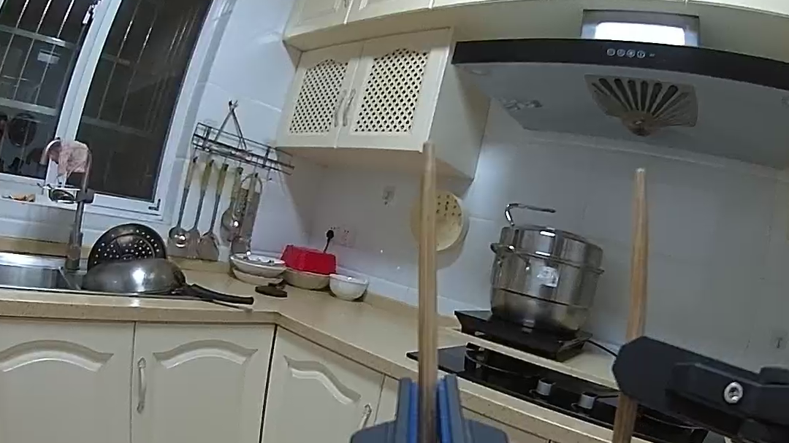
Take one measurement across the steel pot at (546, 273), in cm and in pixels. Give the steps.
True size ≈ 27.0 cm
Opposite edges: (494, 254), (596, 285)
Apparent size = sqrt((596 - 494)^2 + (285 - 254)^2) = 107 px
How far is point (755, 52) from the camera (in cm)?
82.4
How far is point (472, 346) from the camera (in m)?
1.23
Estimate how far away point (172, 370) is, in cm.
97.6
